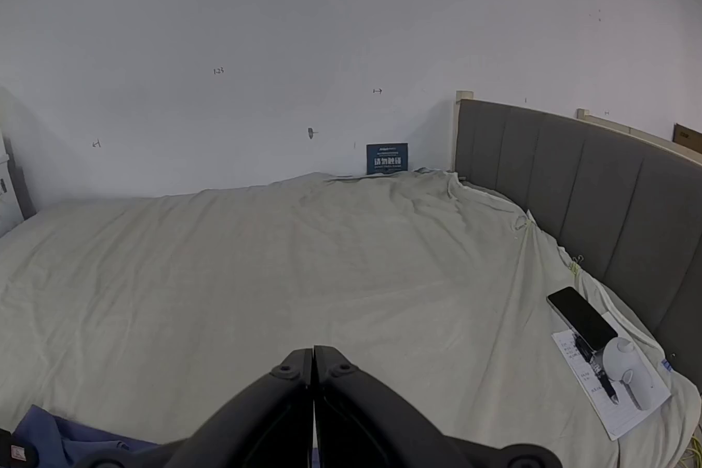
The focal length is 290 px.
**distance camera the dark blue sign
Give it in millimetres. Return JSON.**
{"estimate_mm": 1188}

